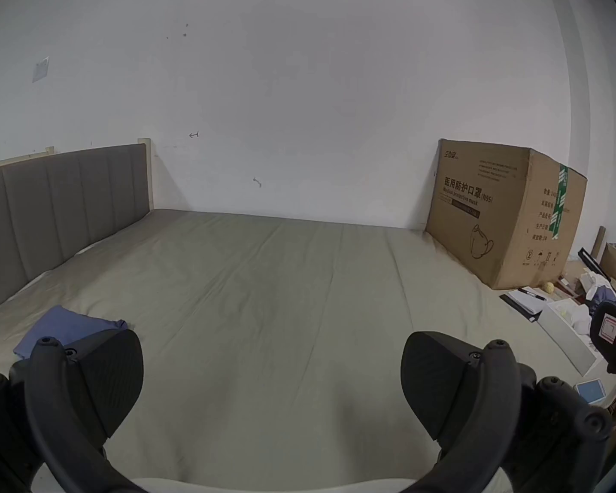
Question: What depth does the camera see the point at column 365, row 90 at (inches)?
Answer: 38.4 inches

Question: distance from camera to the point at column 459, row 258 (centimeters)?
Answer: 95.4 centimeters

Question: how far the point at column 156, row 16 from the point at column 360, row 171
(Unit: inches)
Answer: 55.2 inches

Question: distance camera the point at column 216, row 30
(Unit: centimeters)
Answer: 79.4 centimeters

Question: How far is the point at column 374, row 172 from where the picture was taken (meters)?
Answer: 1.145 meters

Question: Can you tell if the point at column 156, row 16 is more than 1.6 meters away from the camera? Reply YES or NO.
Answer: NO

